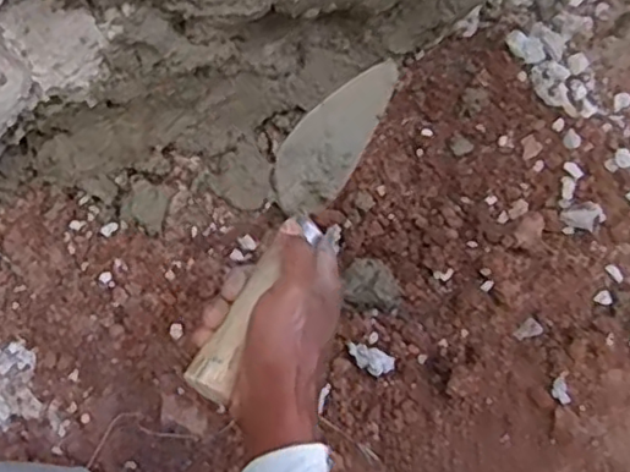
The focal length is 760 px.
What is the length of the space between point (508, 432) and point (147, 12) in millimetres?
526

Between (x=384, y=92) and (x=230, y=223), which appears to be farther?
(x=230, y=223)

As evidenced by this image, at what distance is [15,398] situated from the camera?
758mm

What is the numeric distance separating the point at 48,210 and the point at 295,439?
47.1 cm

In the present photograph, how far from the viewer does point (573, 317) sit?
2.614 feet

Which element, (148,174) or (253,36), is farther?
(148,174)

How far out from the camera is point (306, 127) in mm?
541

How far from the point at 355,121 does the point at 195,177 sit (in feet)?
1.016

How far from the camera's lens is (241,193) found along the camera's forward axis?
0.831 metres

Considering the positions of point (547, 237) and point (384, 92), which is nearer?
point (384, 92)

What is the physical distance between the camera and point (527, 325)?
0.798 metres

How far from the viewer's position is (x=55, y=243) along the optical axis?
31.32 inches

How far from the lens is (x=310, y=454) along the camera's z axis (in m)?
0.428

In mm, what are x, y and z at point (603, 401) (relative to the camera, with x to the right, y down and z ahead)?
(291, 167, 777)

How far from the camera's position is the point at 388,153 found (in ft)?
2.811

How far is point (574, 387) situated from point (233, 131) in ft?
1.467

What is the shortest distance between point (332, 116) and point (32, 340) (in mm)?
425

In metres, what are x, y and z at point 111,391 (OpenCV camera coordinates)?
(-0.207, 0.158, 0.763)

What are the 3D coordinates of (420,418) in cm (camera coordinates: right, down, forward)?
(10.5, 18.3, 76.3)

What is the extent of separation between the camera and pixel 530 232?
80.8 cm

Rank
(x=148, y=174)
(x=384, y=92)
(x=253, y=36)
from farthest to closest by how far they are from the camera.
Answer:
(x=148, y=174), (x=253, y=36), (x=384, y=92)

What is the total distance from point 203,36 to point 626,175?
0.490m

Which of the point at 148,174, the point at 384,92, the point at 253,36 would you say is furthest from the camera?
the point at 148,174
